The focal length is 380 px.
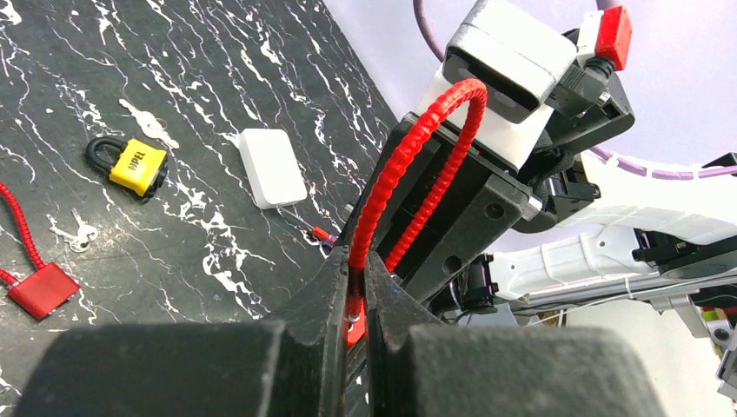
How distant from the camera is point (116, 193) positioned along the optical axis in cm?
36.6

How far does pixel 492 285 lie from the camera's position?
56.1cm

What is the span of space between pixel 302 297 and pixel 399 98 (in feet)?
2.537

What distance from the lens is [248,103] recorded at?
526 millimetres

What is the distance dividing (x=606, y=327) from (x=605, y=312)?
14.9cm

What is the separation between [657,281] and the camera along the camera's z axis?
2.358 feet

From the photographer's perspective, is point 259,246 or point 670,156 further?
point 670,156

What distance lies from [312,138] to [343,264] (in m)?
0.500

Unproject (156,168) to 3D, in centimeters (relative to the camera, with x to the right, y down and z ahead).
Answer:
(-20.5, -4.4, 37.2)

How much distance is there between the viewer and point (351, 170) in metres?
0.643

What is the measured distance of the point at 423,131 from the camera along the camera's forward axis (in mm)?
104

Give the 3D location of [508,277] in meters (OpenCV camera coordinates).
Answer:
(0.215, 0.096, 0.548)

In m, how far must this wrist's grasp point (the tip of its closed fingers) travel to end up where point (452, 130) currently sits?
0.079

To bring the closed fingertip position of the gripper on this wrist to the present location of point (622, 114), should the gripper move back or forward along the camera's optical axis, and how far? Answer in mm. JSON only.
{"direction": "forward", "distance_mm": 51}

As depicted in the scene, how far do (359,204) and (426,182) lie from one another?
0.035m

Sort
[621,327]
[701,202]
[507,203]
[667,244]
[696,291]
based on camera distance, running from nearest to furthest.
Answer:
[507,203]
[701,202]
[667,244]
[696,291]
[621,327]

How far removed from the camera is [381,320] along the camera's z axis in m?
0.078

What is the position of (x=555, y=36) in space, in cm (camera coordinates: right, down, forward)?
(6.9, -6.3, 13.2)

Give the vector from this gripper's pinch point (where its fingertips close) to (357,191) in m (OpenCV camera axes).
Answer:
(-0.004, -0.052, 0.487)

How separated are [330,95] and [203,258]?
1.259 ft

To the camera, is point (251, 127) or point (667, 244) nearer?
point (667, 244)

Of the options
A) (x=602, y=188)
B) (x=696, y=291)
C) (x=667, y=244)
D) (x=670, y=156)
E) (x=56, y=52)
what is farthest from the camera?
(x=696, y=291)

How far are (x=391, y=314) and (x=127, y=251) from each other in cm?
35.9

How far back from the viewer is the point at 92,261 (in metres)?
0.334

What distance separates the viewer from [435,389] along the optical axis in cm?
3.0

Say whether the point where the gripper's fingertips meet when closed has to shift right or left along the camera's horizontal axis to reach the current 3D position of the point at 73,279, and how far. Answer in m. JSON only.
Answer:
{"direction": "left", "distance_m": 0.237}

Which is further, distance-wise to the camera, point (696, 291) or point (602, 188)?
point (696, 291)
